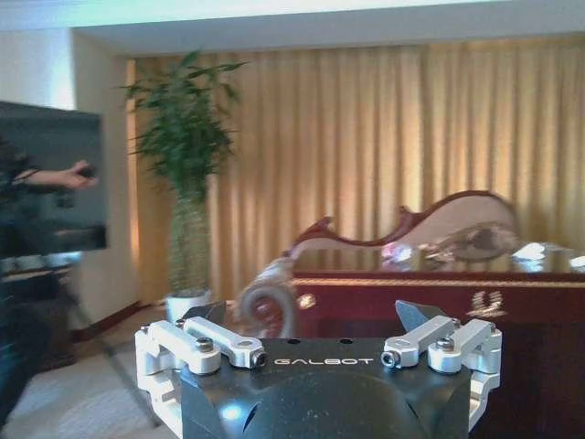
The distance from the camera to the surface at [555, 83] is 3005 millimeters.
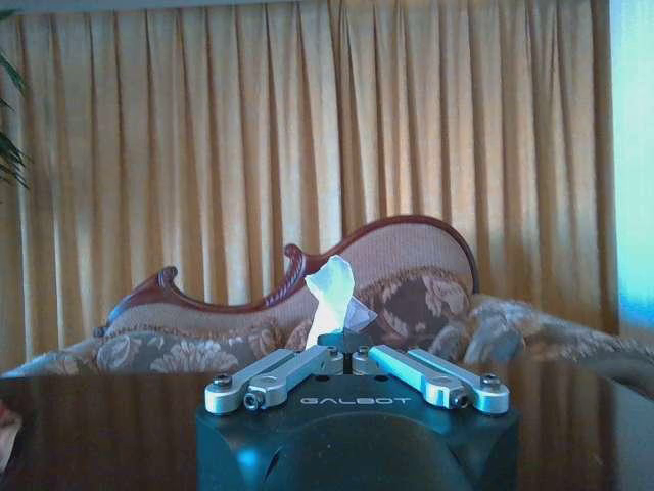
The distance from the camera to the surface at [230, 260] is 2304 millimeters.
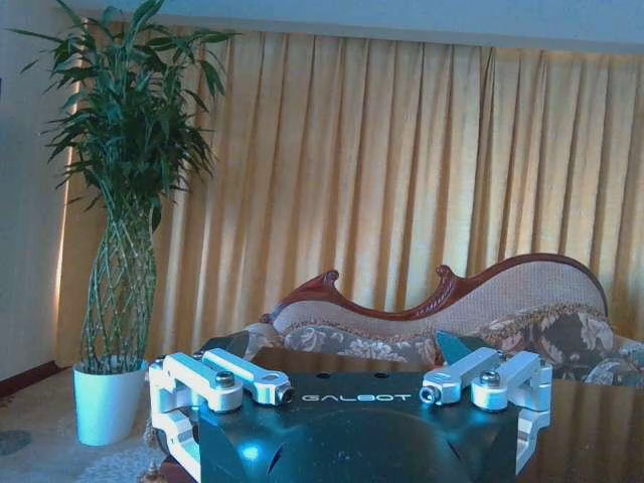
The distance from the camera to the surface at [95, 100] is 1784 millimeters.
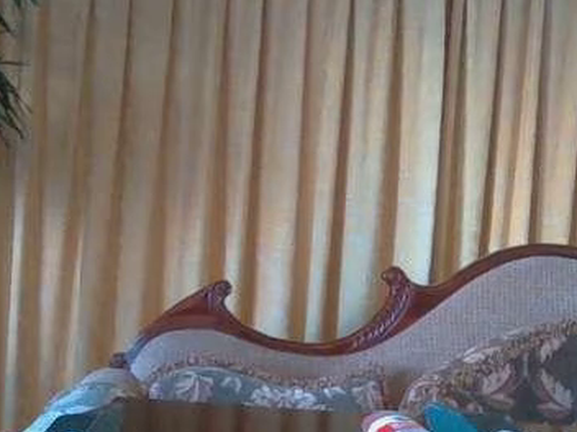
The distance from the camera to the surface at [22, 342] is 2506 millimeters.
